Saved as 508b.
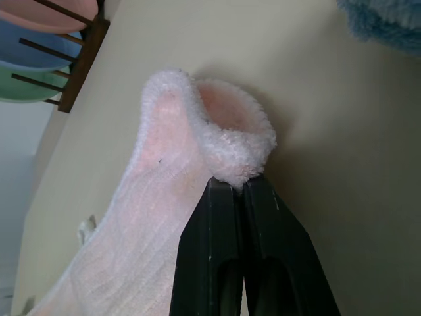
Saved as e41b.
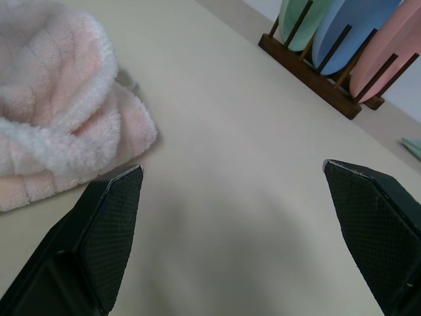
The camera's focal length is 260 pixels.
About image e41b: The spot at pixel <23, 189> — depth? 132 mm
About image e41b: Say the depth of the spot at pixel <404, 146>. 370 mm
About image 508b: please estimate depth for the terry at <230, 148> 77 mm
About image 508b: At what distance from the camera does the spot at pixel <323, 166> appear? 86 mm
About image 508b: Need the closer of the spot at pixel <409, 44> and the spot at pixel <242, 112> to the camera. The spot at pixel <409, 44>
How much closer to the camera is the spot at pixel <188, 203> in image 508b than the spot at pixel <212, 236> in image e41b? 43 mm
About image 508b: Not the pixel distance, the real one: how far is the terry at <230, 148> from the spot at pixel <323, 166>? 34 mm
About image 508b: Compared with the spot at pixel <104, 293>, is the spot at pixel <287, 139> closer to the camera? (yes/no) Yes
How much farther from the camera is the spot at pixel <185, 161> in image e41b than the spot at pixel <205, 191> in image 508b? 123 mm
